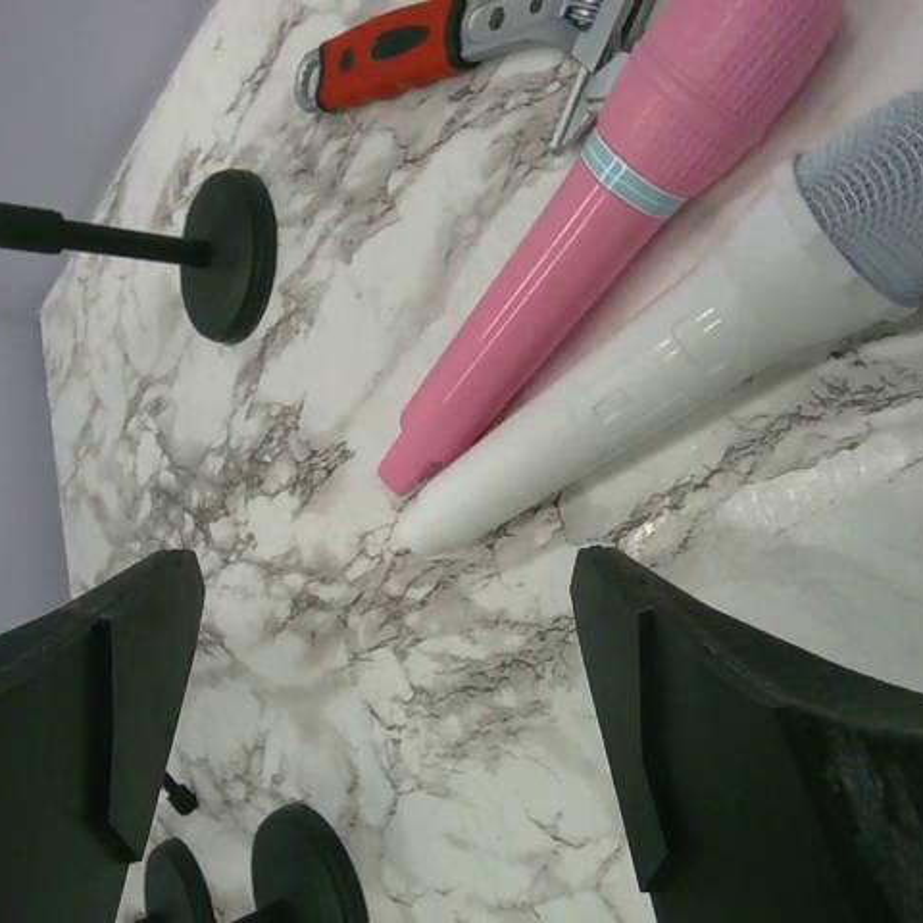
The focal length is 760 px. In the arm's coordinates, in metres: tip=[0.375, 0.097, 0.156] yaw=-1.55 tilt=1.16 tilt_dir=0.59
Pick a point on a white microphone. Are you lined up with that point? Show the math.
White microphone: pixel (879, 212)
Spot straight below the gripper: (745, 529)
Offset right in the picture ≈ 0.057 m
Offset up in the picture ≈ 0.076 m
Picture right, in the arm's axes = (cos(yaw), sin(yaw)) = (cos(-1.55), sin(-1.55)) = (0.021, -1.000)
Picture up, in the arm's axes = (-sin(yaw), cos(yaw)) = (1.000, 0.021)
Move = offset right × picture right + offset up × picture up = 0.057 × (0.021, -1.000) + 0.076 × (1.000, 0.021) = (0.077, -0.055) m
Goal = tip + move = (0.375, 0.097) + (0.077, -0.055) = (0.452, 0.042) m
Length of the move = √(0.077² + (-0.055)²) = 0.095 m
Lined up (within 0.02 m)? 0.095 ≥ 0.02, so no
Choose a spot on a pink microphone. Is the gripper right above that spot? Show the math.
Pink microphone: pixel (716, 68)
Spot straight below the gripper: (745, 529)
Offset right in the picture ≈ 0.019 m (measured in the arm's xy plane; from this camera angle, the point appears left of the landing spot)
Offset up in the picture ≈ 0.125 m
Picture right, in the arm's axes = (cos(yaw), sin(yaw)) = (cos(-1.55), sin(-1.55)) = (0.021, -1.000)
Picture up, in the arm's axes = (-sin(yaw), cos(yaw)) = (1.000, 0.021)
Move = offset right × picture right + offset up × picture up = 0.019 × (0.021, -1.000) + 0.125 × (1.000, 0.021) = (0.125, -0.016) m
Goal = tip + move = (0.375, 0.097) + (0.125, -0.016) = (0.500, 0.081) m
Length of the move = √(0.125² + (-0.016)²) = 0.126 m
Lined up (within 0.02 m)? 0.126 ≥ 0.02, so no
